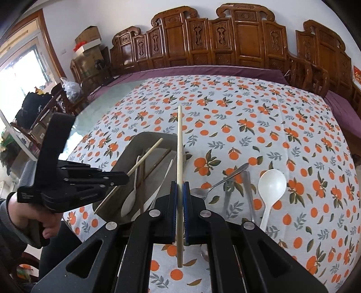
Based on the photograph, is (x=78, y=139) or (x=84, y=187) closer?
(x=84, y=187)

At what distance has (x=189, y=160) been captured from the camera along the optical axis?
303 mm

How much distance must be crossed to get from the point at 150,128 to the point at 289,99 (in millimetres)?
521

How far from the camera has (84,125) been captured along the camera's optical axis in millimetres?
566

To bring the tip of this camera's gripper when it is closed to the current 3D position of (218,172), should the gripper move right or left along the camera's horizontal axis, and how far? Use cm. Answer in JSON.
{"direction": "right", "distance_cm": 7.5}

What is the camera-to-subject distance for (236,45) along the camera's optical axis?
86.3 centimetres

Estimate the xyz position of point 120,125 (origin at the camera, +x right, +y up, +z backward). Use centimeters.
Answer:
(-21.4, 9.6, -46.4)

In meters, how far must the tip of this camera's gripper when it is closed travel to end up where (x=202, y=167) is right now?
0.161

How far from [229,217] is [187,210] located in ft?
0.531

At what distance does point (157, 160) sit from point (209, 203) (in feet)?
0.497

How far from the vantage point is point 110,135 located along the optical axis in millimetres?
441

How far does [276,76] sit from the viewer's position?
74.0 centimetres

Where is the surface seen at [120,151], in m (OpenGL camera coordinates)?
(-0.171, 0.001, -0.371)

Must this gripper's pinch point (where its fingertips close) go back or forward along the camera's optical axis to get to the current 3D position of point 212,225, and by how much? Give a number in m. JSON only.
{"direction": "back", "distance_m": 0.061}

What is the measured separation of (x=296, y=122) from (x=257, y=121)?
0.139 metres

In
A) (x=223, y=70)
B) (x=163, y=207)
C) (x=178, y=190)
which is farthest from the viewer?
(x=223, y=70)

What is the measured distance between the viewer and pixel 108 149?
0.391m

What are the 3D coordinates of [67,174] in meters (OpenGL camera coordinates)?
(-0.154, -0.031, -0.142)

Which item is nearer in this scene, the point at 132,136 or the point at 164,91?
the point at 132,136

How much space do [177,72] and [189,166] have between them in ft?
3.513

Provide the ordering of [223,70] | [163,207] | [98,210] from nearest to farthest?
[163,207] → [98,210] → [223,70]

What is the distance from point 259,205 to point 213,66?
118.3 cm

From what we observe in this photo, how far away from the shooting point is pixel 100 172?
0.637 ft

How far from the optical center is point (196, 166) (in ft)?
0.945

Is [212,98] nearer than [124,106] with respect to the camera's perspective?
Yes

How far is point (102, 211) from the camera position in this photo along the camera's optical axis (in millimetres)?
220

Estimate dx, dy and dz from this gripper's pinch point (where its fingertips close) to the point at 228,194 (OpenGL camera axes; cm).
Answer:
(8.6, -4.0, -10.5)
